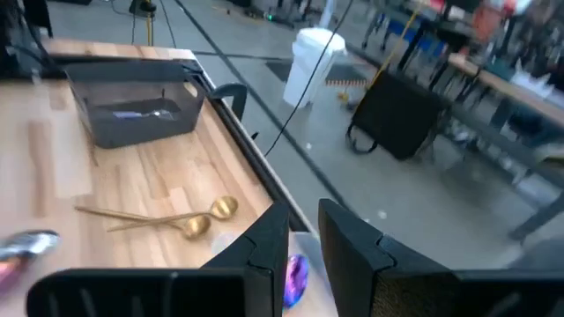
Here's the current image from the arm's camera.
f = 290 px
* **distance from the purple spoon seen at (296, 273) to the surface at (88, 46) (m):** 0.71
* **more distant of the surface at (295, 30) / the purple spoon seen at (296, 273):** surface at (295, 30)
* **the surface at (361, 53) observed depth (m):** 4.37
